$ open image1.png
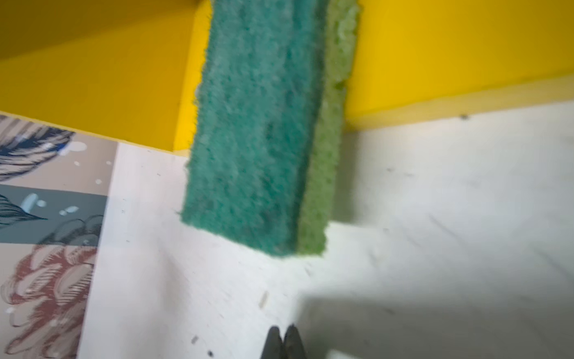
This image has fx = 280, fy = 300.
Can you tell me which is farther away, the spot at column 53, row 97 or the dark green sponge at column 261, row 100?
That would be the spot at column 53, row 97.

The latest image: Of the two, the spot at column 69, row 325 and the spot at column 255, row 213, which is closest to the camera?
The nearer one is the spot at column 255, row 213.

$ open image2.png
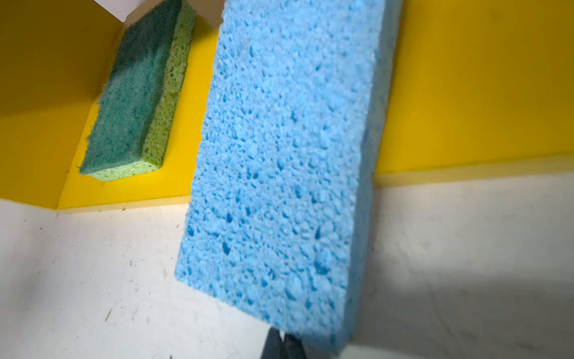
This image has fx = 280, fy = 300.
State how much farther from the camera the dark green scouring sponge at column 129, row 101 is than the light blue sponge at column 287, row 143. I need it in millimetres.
About 77 millimetres further away.

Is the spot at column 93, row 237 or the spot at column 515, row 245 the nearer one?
The spot at column 515, row 245 is closest.

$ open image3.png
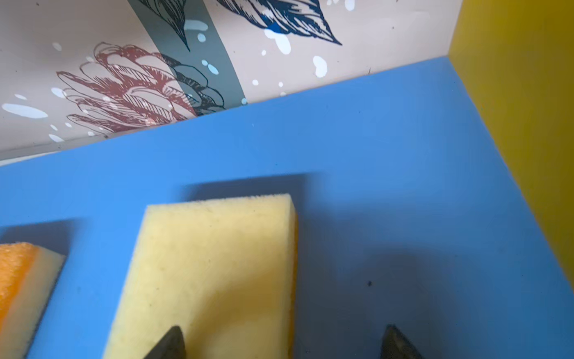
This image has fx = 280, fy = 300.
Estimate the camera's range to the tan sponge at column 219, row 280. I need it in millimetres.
Approximately 105 millimetres.

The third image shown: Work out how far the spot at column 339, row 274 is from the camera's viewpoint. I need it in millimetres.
Looks like 116 millimetres.

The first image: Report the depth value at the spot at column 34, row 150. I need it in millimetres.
I'd say 434 millimetres.

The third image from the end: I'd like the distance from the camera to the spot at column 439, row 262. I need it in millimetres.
The camera is 69 millimetres from the spot at column 439, row 262.

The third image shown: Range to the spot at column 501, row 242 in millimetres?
107 millimetres from the camera.

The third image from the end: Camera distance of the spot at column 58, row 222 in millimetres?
I'd say 460 millimetres.

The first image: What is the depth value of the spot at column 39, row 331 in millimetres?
Depth: 453 millimetres.

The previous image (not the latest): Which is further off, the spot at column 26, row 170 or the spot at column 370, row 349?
The spot at column 26, row 170 is more distant.

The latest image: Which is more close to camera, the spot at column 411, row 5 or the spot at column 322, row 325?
Pretty sure it's the spot at column 322, row 325.

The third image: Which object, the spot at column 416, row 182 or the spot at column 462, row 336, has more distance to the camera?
The spot at column 416, row 182 is the more distant one.

